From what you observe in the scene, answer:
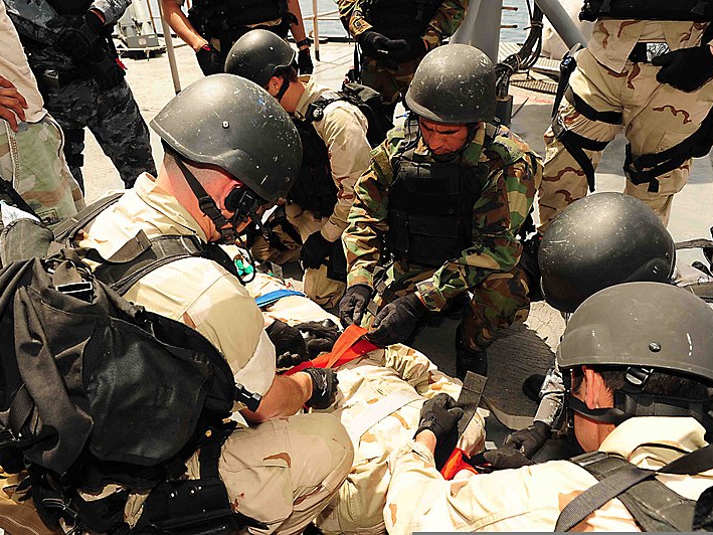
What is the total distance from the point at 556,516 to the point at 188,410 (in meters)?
0.92

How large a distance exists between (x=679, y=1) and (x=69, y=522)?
3.42 m

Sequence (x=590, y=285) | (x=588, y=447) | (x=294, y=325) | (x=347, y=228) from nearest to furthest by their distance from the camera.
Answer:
1. (x=588, y=447)
2. (x=590, y=285)
3. (x=294, y=325)
4. (x=347, y=228)

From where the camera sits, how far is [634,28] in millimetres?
3022

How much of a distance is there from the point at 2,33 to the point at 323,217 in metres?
2.02

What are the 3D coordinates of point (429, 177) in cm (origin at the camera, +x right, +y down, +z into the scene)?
(38, -47, 300)

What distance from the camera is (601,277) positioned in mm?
2122

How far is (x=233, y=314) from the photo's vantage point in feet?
5.20

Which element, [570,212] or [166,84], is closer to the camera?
[570,212]

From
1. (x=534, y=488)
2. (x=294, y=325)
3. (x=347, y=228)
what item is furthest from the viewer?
(x=347, y=228)

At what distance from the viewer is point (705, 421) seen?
1.41 metres

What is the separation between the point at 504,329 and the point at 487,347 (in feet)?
0.95

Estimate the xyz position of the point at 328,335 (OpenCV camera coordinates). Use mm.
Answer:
(-129, 311, 2623)

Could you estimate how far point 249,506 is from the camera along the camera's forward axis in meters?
1.71

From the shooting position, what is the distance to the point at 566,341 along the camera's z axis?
164cm

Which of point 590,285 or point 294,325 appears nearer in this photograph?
point 590,285

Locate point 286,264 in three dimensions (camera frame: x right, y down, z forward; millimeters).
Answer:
(-507, -18, 4119)

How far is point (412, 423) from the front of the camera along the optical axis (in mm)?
2265

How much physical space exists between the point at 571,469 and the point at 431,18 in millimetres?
4101

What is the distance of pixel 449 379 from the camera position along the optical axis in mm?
2648

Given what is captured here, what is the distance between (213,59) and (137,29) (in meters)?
5.02

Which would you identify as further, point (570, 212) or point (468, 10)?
point (468, 10)

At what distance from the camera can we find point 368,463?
2.11 metres
